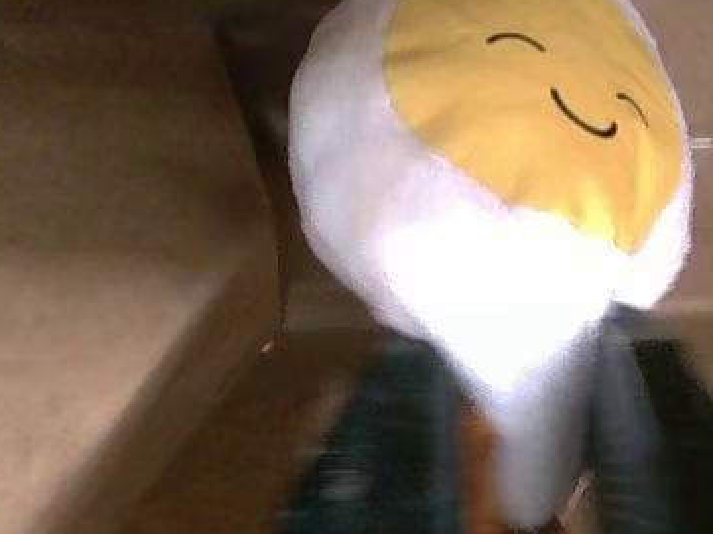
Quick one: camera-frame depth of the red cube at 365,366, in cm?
not in this picture
